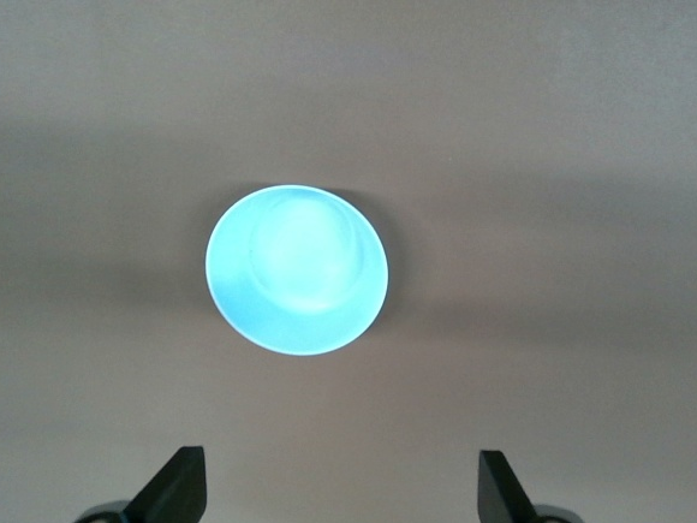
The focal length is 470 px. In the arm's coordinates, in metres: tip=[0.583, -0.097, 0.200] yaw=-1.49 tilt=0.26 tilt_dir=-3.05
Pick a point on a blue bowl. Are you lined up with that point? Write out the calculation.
Blue bowl: pixel (297, 268)
Where the gripper would land: (358, 276)
Error right in the image ~ -0.045 m
Error up in the image ~ 0.004 m
Image right, in the arm's axes = (cos(yaw), sin(yaw)) = (cos(-1.49), sin(-1.49)) = (0.081, -0.997)
Image up, in the arm's axes = (-sin(yaw), cos(yaw)) = (0.997, 0.081)
Move = error right * image right + error up * image up = -0.045 * (0.081, -0.997) + 0.004 * (0.997, 0.081) = (0.000, 0.045) m
Target = tip + move = (0.583, -0.097) + (0.000, 0.045) = (0.583, -0.052) m
Distance to move = sqrt(0.000**2 + 0.045**2) = 0.045 m
Lined up (within 0.02 m)? 0.045 >= 0.02, so no
